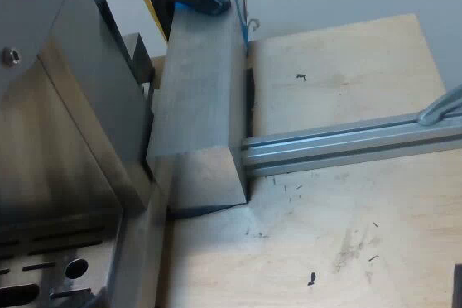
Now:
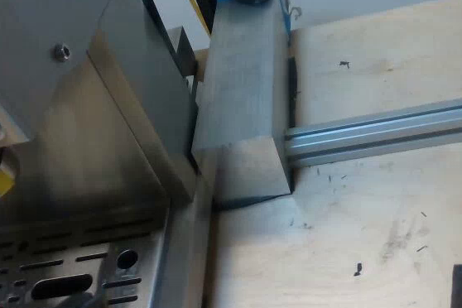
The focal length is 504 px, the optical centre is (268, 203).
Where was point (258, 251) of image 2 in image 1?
[213, 260]
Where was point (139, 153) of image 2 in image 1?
[91, 160]
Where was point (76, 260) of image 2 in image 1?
[23, 269]
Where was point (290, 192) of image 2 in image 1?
[246, 201]
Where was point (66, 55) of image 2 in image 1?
[15, 60]
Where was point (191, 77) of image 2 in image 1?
[147, 84]
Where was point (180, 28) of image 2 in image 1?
[137, 35]
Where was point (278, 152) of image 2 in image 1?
[234, 162]
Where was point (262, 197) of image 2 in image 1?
[218, 206]
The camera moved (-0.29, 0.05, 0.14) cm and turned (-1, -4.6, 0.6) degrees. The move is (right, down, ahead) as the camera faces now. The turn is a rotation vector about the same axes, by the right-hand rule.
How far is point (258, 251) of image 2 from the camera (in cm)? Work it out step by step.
In image 1: (213, 260)
Lens distortion: small
Corrected for the turn = (213, 260) rotated by (1, 4.6, -0.6) degrees = (254, 251)
Shift in x = 254 − 258 = -4 px, too small to triangulate
Depth by eye ≈ 46.4 cm
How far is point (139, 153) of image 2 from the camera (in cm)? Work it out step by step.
In image 1: (91, 160)
Lens distortion: small
Corrected for the turn = (91, 160) rotated by (1, 4.6, -0.6) degrees = (135, 154)
Shift in x = 135 − 139 = -4 px, too small to triangulate
Depth by eye ≈ 41.4 cm
